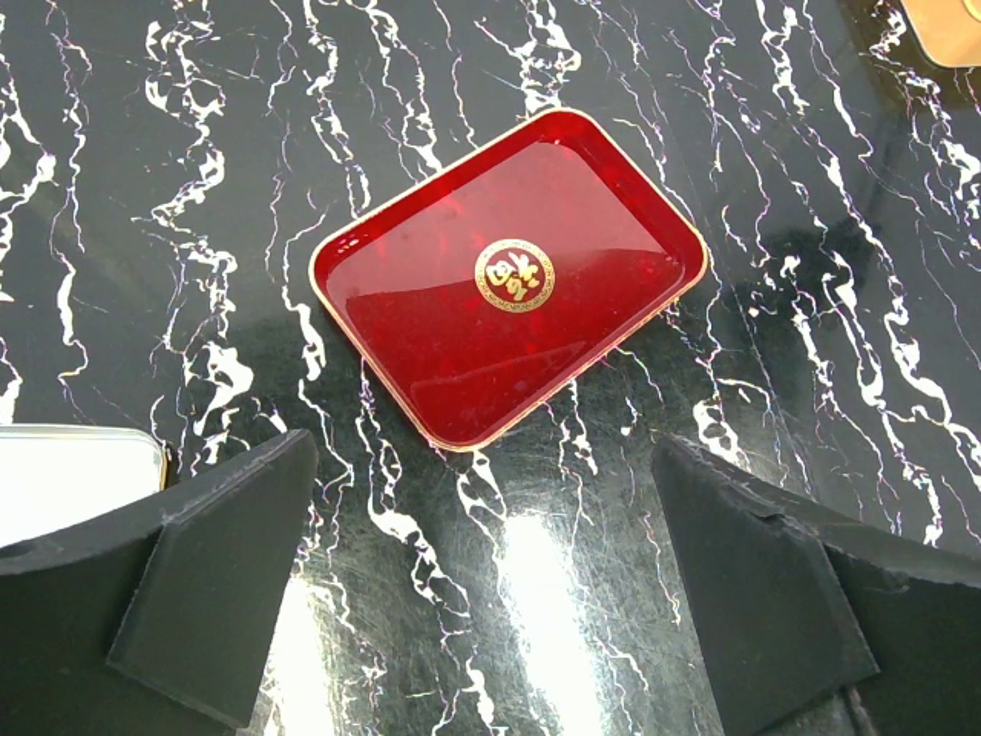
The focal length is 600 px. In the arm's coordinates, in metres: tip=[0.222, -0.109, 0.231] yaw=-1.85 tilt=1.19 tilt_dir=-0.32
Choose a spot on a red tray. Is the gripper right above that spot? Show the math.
Red tray: pixel (506, 284)
Spot straight below the gripper: (442, 522)
Gap right in the picture ≈ 0.037 m
Gap up in the picture ≈ 0.159 m
Picture right, in the arm's axes = (cos(yaw), sin(yaw)) = (cos(-1.85), sin(-1.85)) = (-0.276, -0.961)
Picture up, in the arm's axes = (-sin(yaw), cos(yaw)) = (0.961, -0.276)
Move = gap right * picture right + gap up * picture up = 0.037 * (-0.276, -0.961) + 0.159 * (0.961, -0.276) = (0.143, -0.079) m
Target = tip + move = (0.222, -0.109) + (0.143, -0.079) = (0.365, -0.188) m
Length of the move = sqrt(0.143^2 + (-0.079)^2) = 0.163 m
Lined up (within 0.02 m)? 0.163 >= 0.02, so no
